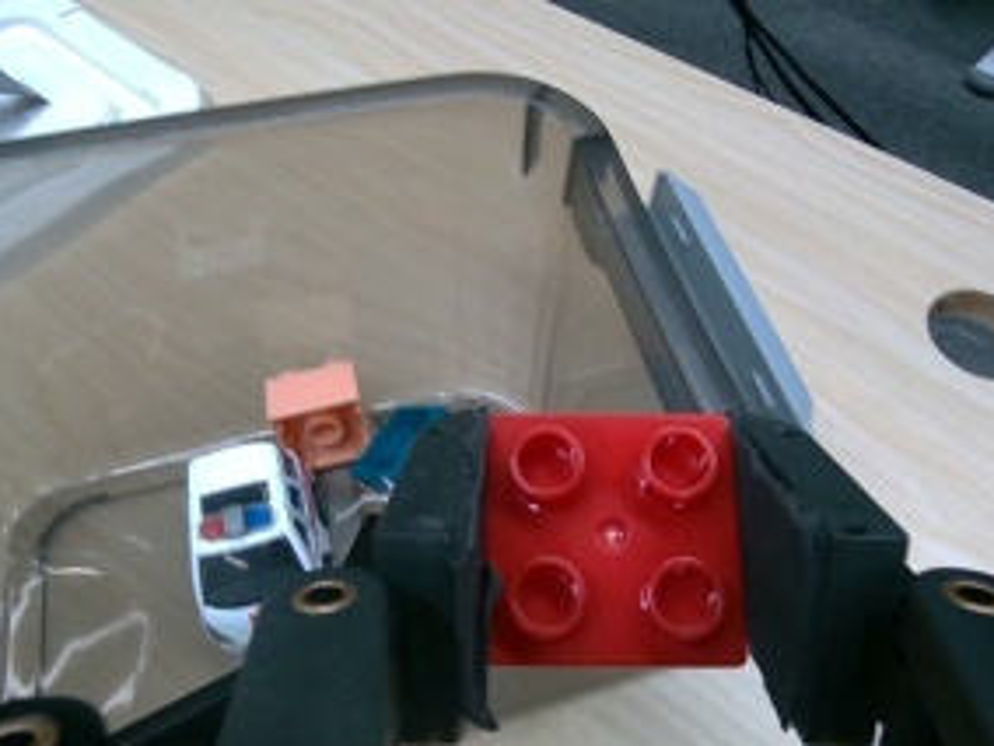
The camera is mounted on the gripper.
The orange brick at column 320, row 411 measures 3 cm across.
From the lens, the red four-stud brick at column 614, row 534 is about 10 cm away.
The real-world distance between the car at column 250, row 534 and the orange brick at column 320, row 411 is approximately 5 cm.
